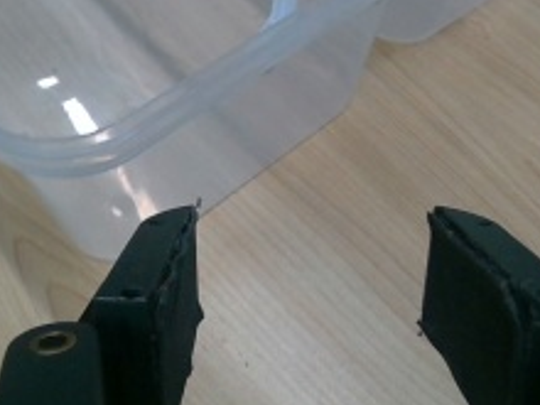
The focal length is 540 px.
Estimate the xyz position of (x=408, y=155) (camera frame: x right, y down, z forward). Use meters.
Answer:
(0.073, -0.025, 0.284)

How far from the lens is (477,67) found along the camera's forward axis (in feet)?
1.040

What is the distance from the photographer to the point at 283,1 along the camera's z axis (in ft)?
0.611

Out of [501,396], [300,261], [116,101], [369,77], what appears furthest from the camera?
[369,77]

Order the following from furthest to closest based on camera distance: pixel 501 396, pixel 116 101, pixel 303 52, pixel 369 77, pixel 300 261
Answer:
pixel 369 77 > pixel 116 101 > pixel 300 261 > pixel 303 52 > pixel 501 396

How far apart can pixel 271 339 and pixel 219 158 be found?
92mm

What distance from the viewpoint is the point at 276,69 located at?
0.756 feet

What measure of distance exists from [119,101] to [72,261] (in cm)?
9.1

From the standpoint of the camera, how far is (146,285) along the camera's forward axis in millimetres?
76

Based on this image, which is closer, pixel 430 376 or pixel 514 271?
pixel 514 271

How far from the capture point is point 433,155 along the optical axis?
0.935ft

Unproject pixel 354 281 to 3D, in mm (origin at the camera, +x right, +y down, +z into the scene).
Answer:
(39, 37, 249)

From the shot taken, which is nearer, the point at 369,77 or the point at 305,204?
the point at 305,204

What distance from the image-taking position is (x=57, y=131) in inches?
10.69

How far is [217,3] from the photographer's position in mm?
321

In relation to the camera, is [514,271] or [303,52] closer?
[514,271]

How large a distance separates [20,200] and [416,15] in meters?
0.225

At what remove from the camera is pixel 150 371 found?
7.4 centimetres

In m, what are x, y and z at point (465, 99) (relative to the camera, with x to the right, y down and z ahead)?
(0.111, -0.058, 0.305)

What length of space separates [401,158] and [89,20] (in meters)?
0.192

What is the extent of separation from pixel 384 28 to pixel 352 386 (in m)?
0.185

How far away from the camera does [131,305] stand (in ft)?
0.238
